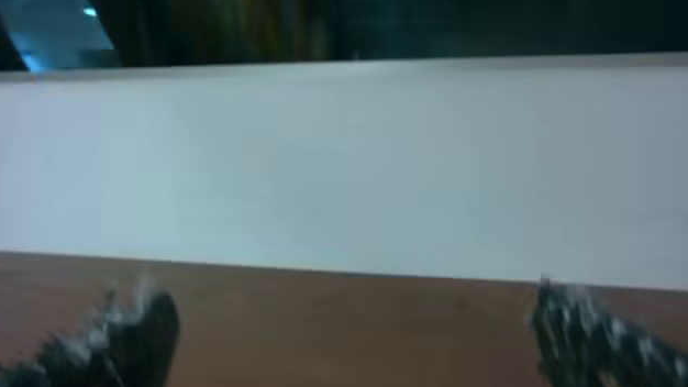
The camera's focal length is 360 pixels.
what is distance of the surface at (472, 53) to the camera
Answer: Somewhere near 619mm.
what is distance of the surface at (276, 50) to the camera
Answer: Somewhere near 660mm.
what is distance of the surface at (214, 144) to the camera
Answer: Somewhere near 638mm.
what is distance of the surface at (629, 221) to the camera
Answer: Somewhere near 580mm.
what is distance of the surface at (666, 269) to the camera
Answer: Somewhere near 589mm.
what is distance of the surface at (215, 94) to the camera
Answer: Somewhere near 618mm.
